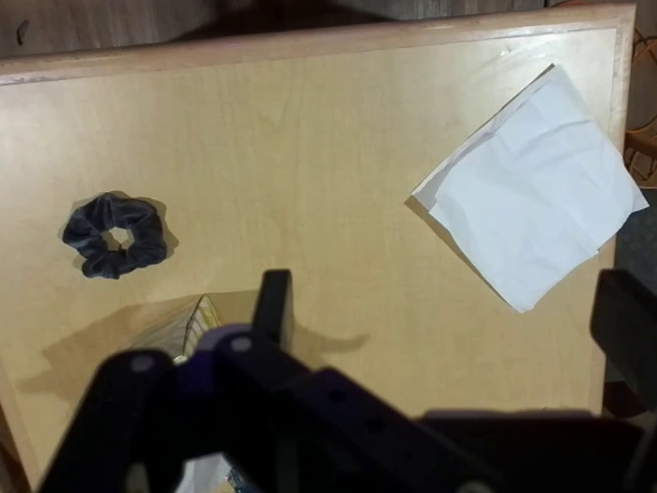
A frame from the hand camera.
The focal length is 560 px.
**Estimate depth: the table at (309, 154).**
Approx. 59 centimetres

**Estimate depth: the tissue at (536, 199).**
Approx. 62 centimetres

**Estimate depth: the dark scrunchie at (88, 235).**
Approx. 59 centimetres

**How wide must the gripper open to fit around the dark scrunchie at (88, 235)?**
Approx. 10 centimetres

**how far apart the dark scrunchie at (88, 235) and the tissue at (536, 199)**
Approx. 49 centimetres

